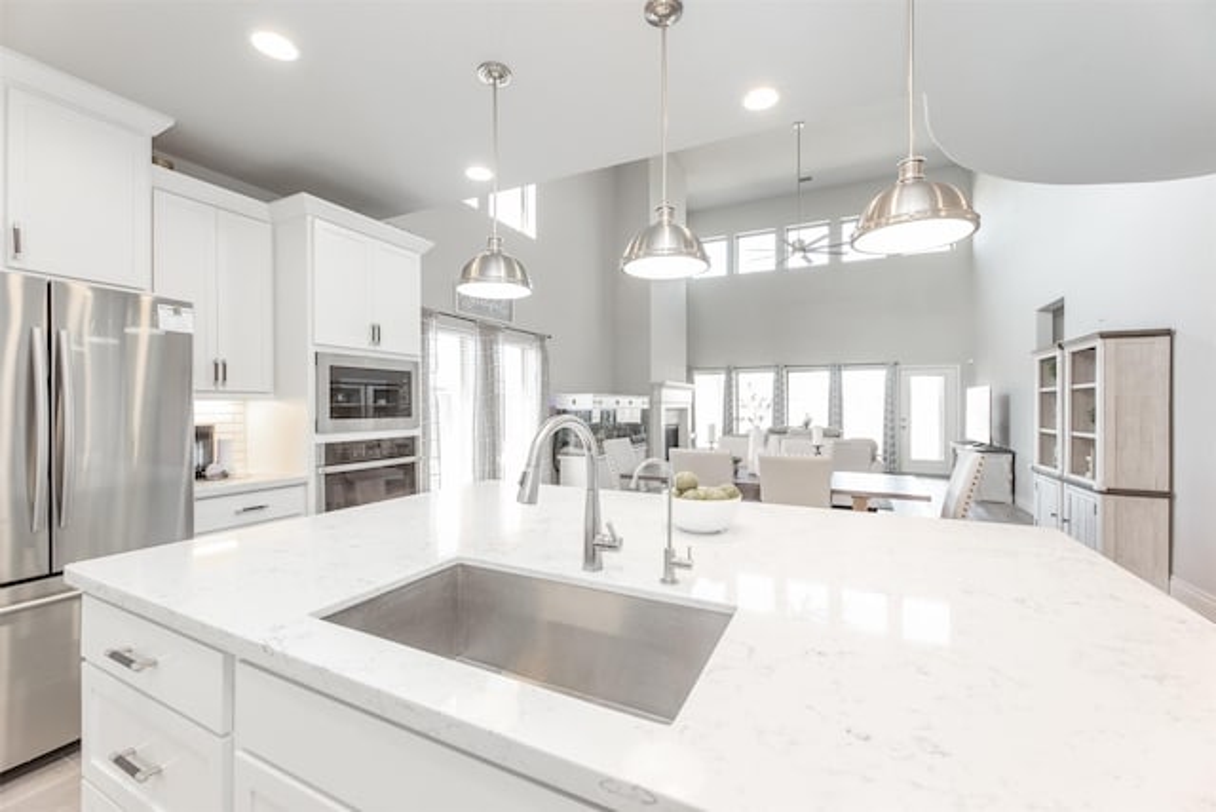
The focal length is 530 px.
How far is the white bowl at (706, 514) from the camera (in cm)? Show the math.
Edge pixels: (672, 514), (736, 515)
Real span ≈ 18.5 cm
Apparent span = √((736 − 672)² + (515 − 514)²) = 64 px
Distance from the camera = focal length × real span / apparent span = 530 × 18.5 / 64 = 153.2 cm
